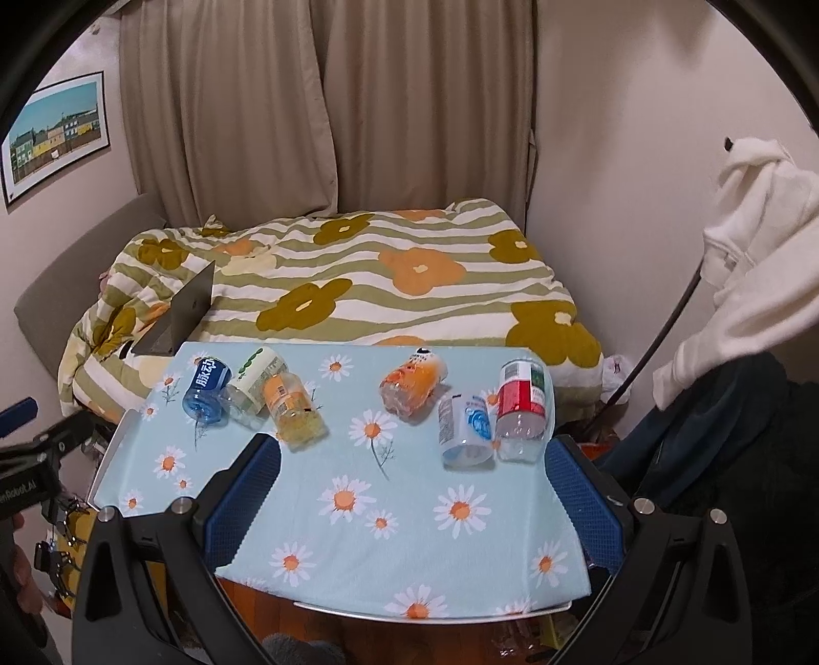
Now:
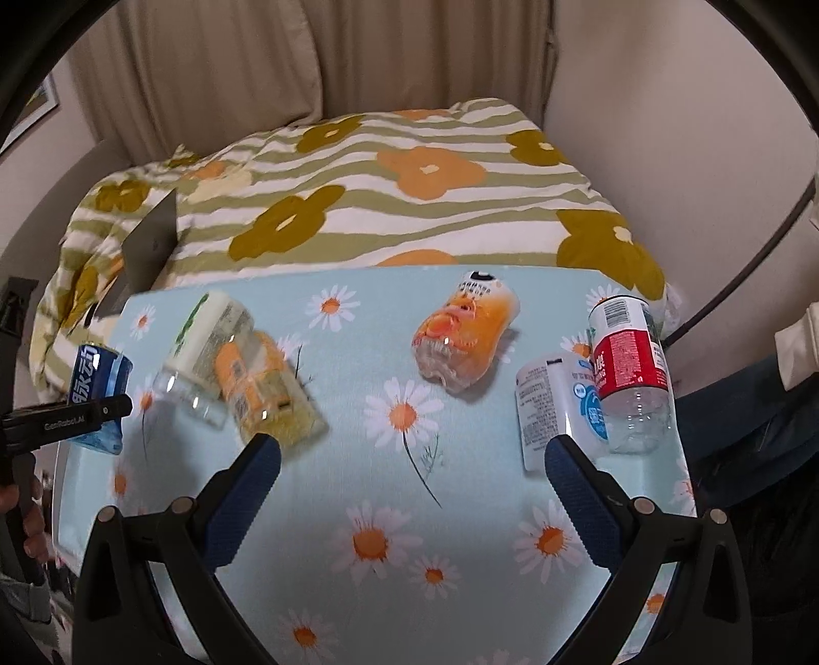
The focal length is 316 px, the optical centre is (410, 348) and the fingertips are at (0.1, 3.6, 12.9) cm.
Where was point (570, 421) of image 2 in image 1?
[461, 428]
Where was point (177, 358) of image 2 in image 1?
[239, 382]
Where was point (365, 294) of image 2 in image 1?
[357, 361]
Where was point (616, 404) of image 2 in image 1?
[504, 423]
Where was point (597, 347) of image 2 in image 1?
[498, 392]
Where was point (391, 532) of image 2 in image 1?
[358, 494]
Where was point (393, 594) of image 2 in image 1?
[354, 533]
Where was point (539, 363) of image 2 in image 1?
[448, 397]
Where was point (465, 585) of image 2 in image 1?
[400, 531]
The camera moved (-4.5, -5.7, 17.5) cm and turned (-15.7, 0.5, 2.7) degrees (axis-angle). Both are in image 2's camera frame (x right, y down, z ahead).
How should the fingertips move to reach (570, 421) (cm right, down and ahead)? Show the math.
In image 1: (461, 428)
Lens distortion: too large to triangulate
Depth by eye ≈ 17.7 cm
Right of the camera ≈ 10.1 cm
Down from the camera ≈ 4.6 cm
Offset = (right, down, depth) - fingertips = (10.1, 4.6, 17.7) - (0.1, 3.6, 12.9) = (10.0, 1.0, 4.8) cm
Is that point where the fingertips would close? no
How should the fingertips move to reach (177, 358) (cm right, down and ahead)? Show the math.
In image 1: (239, 382)
Lens distortion: too large to triangulate
Depth by eye ≈ 21.0 cm
Right of the camera ≈ -19.4 cm
Down from the camera ≈ 0.9 cm
Offset = (right, down, depth) - fingertips = (-19.4, 0.9, 21.0) - (0.1, 3.6, 12.9) = (-19.5, -2.7, 8.1) cm
Is that point where the fingertips would close? no
